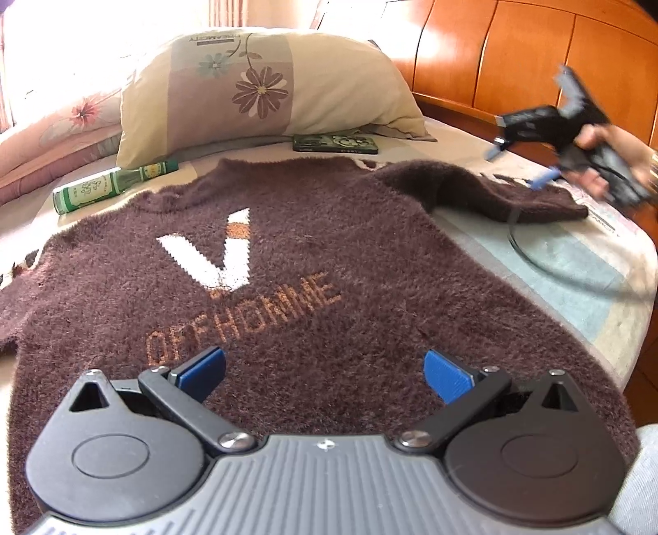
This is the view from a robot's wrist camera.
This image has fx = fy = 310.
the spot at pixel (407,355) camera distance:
190 millimeters
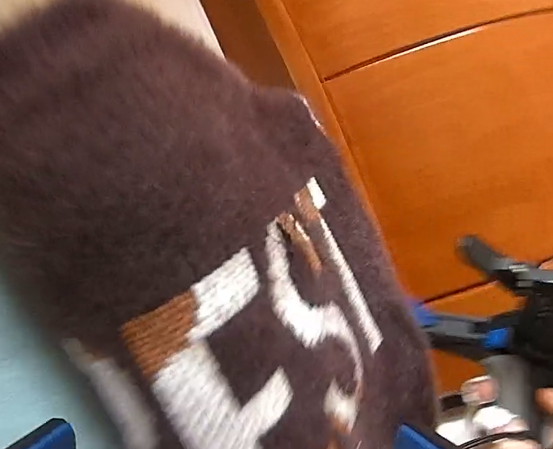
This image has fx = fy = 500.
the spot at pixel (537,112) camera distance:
476 millimeters
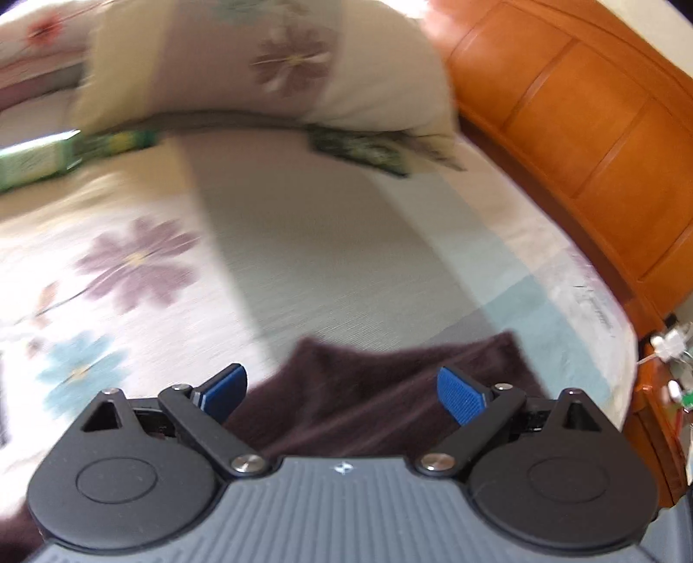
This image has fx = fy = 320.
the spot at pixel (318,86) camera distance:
384 millimeters
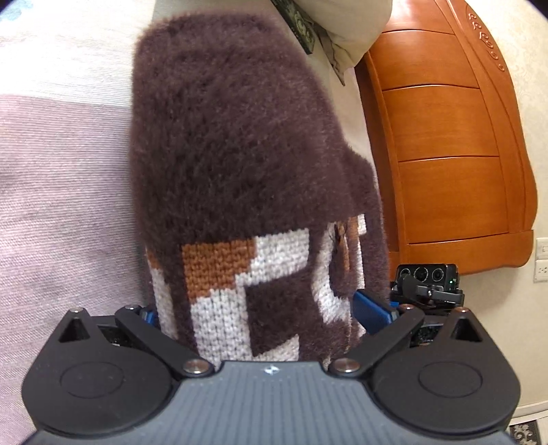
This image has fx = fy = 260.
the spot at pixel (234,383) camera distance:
55 millimeters
